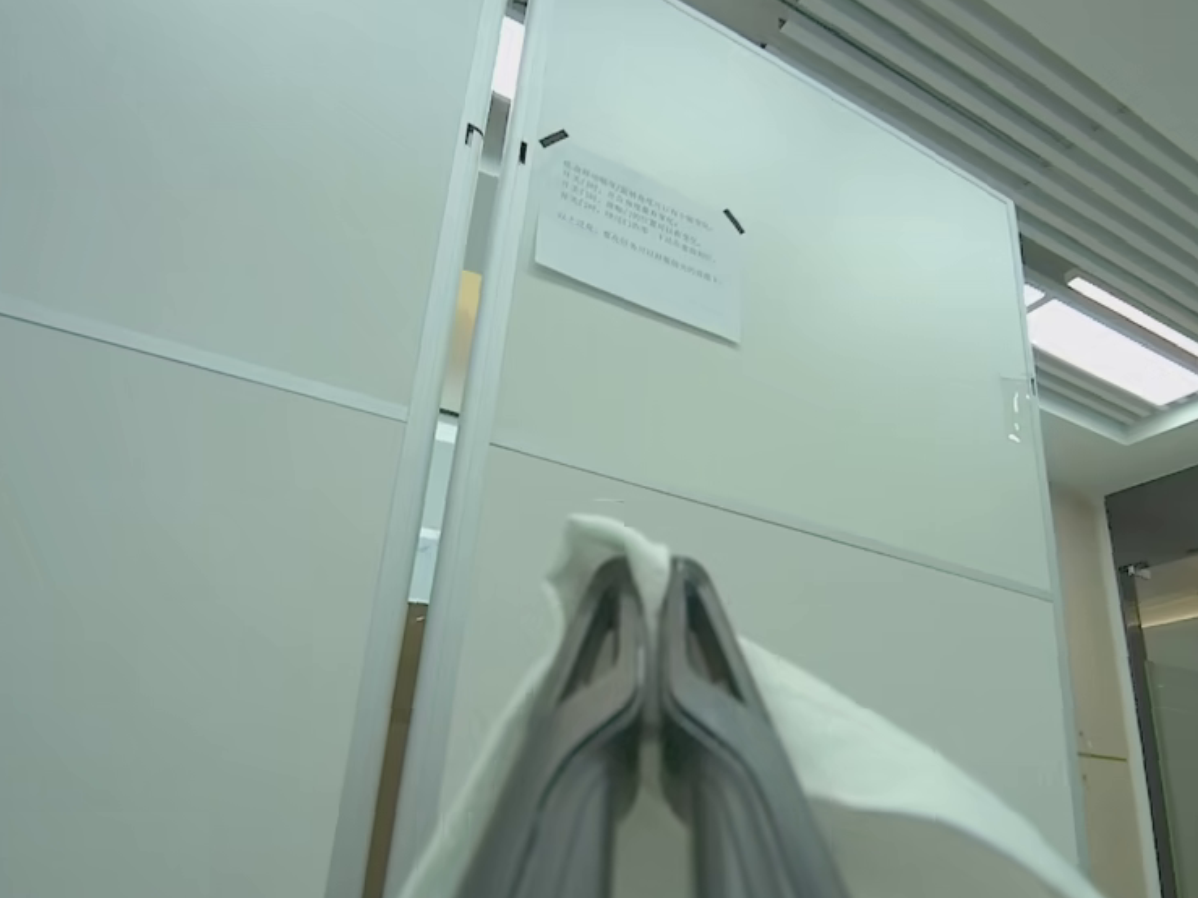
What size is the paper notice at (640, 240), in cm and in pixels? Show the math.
Actual size ≈ 31.1 cm
Opposite edges: (536, 194), (742, 285)
Size in pixels = √((742 − 536)² + (285 − 194)²) = 225 px
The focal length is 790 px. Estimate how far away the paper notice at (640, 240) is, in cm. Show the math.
Distance = focal length × actual size ÷ size in pixels = 790 × 31.1 ÷ 225 = 109.2 cm
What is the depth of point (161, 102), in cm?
77.4
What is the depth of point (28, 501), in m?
0.640
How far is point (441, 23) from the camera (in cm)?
97.3
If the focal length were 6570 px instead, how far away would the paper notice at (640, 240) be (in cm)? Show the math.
Distance = focal length × actual size ÷ size in pixels = 6570 × 31.1 ÷ 225 = 908.1 cm
